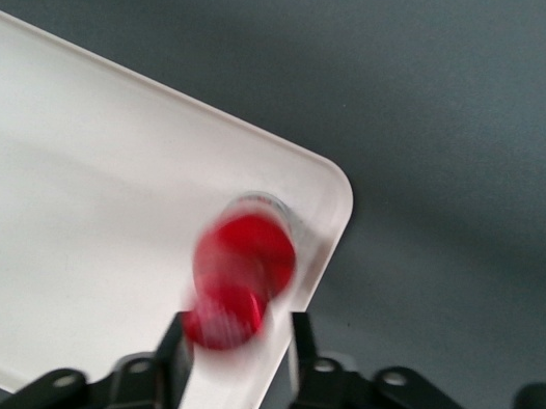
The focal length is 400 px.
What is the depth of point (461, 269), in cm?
31.0
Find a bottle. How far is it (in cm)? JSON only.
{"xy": [243, 261], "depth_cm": 15.0}
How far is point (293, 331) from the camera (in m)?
0.132
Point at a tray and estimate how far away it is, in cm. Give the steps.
Pixel: (77, 175)
Edges: (5, 389), (146, 78)
Span in the image = √((146 − 5)² + (389 − 78)²) = 341 px
Actual span ≈ 27.6 cm
Depth = focal length × actual span / span in the image = 400 × 27.6 / 341 = 32.4 cm
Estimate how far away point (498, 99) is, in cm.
29.9
